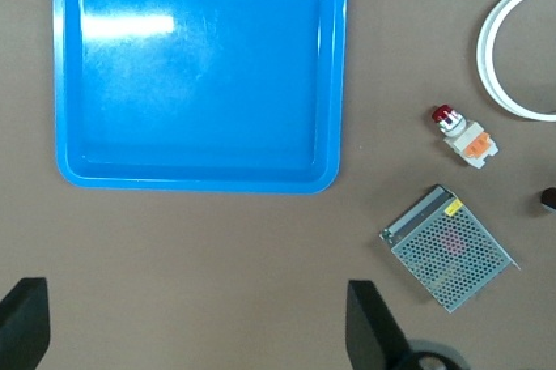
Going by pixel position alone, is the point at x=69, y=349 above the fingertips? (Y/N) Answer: N
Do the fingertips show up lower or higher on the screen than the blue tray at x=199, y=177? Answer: lower
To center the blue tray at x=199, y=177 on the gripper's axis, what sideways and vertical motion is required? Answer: left: 26 mm, down: 49 mm
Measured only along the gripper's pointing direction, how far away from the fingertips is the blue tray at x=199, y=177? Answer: 444 mm
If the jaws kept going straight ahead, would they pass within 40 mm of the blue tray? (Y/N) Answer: N
